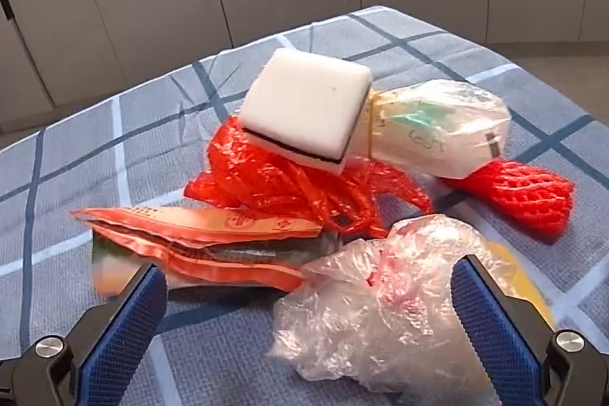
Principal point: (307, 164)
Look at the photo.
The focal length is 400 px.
(1) Locate the sponge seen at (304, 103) in 3D relative to the camera. Output x, y, z in centimetres, where the axes are x right, y down, z forward.
Solution: -0.1, -2.6, 19.9
